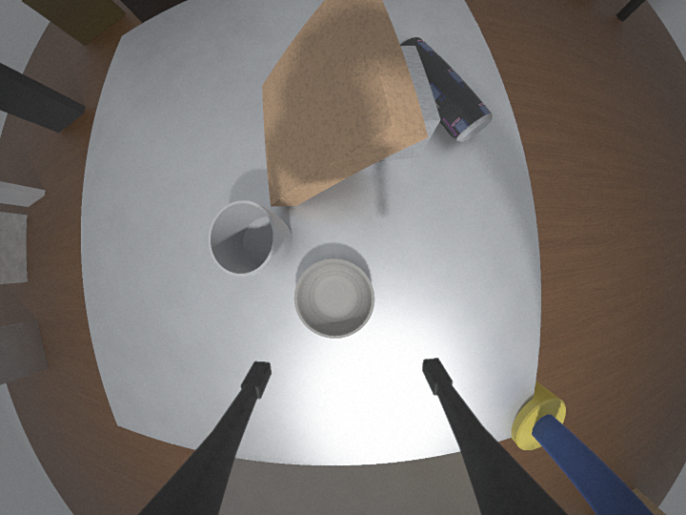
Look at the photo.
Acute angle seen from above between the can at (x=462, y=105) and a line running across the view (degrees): 56°
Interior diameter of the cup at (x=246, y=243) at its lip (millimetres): 63mm
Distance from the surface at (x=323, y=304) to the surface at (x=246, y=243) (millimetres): 111mm
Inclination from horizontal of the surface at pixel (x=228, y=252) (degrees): 88°
